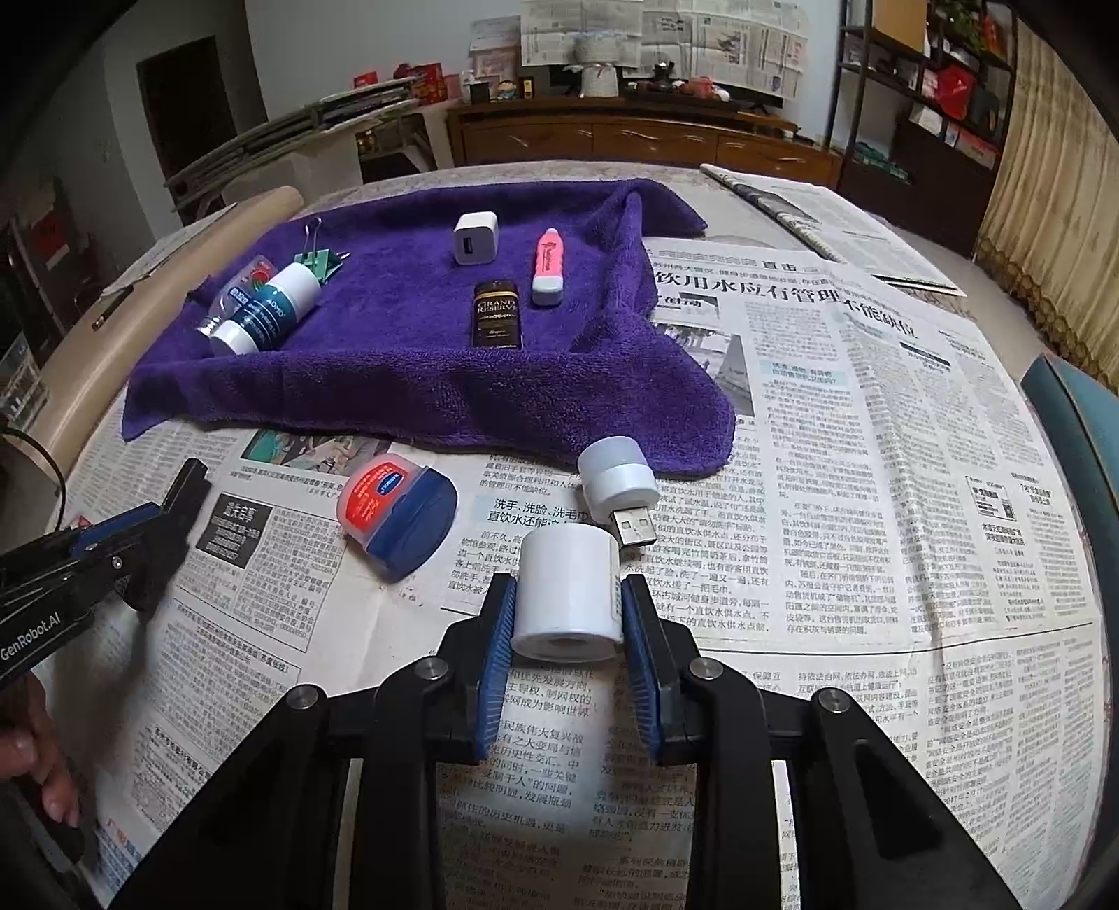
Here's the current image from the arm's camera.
Measured against the red-and-blue Vaseline tub at <396, 512>, the USB night light falls to the right in the image.
The side of the image the wooden sideboard at <630, 137> must move toward to reach the red-and-blue Vaseline tub at <396, 512> is the left.
Along the image's vertical axis, the USB night light is displaced from the wooden sideboard at <630, 137> in this direction: down.
In this photo, the way the red-and-blue Vaseline tub at <396, 512> must go, left or right, to reach the white cylinder is right.
the depth move for the wooden sideboard at <630, 137> to reach the white cylinder, relative to the camera, is closer
In image terms, the vertical direction the wooden sideboard at <630, 137> must move to reach the white cylinder is down.
Against the wooden sideboard at <630, 137>, in depth from the camera, the USB night light is closer.
